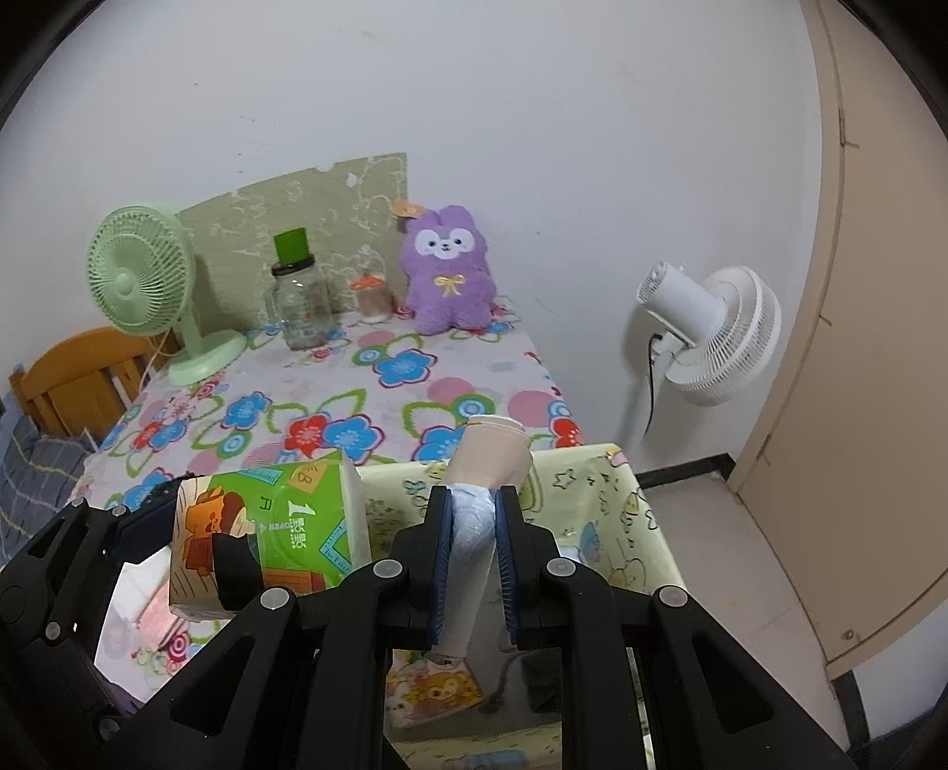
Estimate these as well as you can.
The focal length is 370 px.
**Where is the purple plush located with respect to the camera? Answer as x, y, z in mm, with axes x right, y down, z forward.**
(-27, -169, 513)

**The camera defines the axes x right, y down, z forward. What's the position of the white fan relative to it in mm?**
(441, -143, 519)

